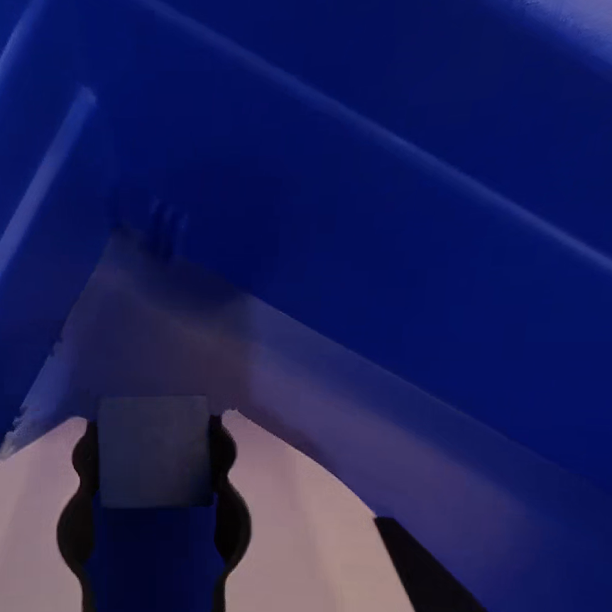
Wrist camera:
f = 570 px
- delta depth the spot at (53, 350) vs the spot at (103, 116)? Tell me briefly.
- By about 2.9 centimeters.
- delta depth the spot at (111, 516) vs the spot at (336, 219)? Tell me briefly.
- By about 2.2 centimeters.
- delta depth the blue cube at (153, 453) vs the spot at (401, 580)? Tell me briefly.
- By about 3.5 centimeters.
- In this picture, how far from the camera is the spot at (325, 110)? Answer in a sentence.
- The camera is 9.5 centimeters from the spot at (325, 110).
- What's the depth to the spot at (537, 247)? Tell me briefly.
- Close to 10.2 centimeters.
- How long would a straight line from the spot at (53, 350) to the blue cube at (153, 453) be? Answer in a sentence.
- I'd say 4.8 centimeters.
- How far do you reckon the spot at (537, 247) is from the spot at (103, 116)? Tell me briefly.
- Looks like 7.8 centimeters.
